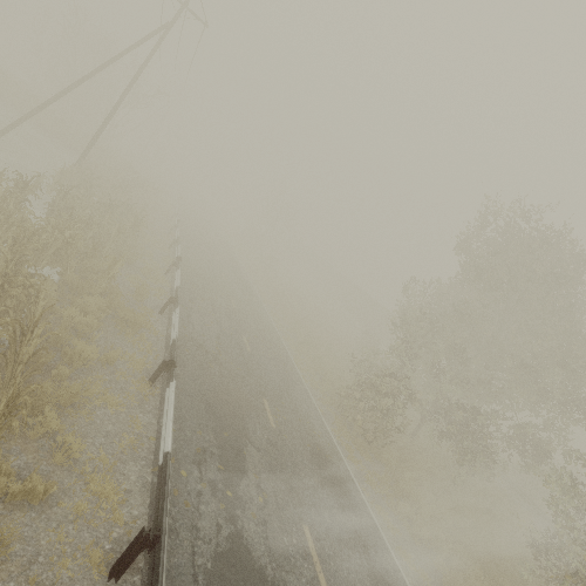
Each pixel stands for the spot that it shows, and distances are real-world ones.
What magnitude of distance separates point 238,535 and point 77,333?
6.43 m

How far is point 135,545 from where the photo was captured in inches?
220

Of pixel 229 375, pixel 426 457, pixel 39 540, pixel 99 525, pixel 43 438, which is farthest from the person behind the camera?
pixel 426 457

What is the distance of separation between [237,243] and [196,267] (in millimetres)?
27666

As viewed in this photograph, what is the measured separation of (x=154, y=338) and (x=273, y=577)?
316 inches

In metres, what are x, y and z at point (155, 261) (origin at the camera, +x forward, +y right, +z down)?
(19.80, -7.09, -1.62)

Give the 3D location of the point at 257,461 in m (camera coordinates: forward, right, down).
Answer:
(10.15, -0.93, 4.47)

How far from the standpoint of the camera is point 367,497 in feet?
42.9

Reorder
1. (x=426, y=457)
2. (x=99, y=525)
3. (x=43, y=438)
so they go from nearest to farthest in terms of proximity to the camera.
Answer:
(x=99, y=525), (x=43, y=438), (x=426, y=457)

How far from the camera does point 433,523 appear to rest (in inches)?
580

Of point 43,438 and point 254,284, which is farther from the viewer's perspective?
point 254,284

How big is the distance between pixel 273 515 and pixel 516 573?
43.8 feet

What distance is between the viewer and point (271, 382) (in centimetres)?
1554

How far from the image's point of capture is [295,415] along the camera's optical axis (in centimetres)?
1438

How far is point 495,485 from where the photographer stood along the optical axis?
25681 millimetres

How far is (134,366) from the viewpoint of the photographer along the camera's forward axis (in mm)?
10630

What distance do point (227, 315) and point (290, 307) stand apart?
13.1m

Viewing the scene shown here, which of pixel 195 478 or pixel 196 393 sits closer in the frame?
pixel 195 478

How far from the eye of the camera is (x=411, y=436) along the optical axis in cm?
2266
